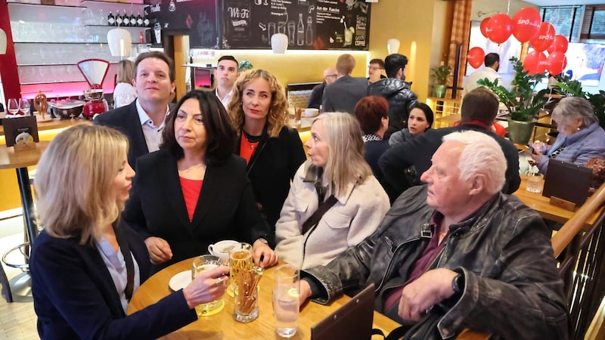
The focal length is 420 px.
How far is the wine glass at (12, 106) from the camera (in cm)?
392.0
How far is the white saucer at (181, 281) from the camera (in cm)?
158.1
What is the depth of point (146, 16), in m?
6.79
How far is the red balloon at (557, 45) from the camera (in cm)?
645.7
